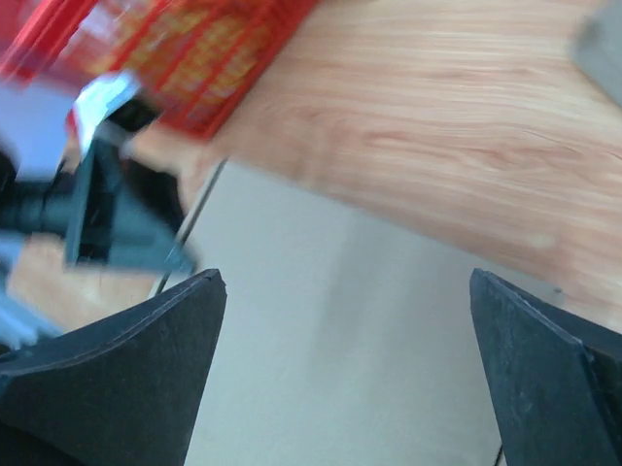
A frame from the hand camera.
jaw tips to the basket near (197, 46) forward along the gripper's axis ... 35.6cm
lateral move to align with the basket near (197, 46) ... left 15.6cm
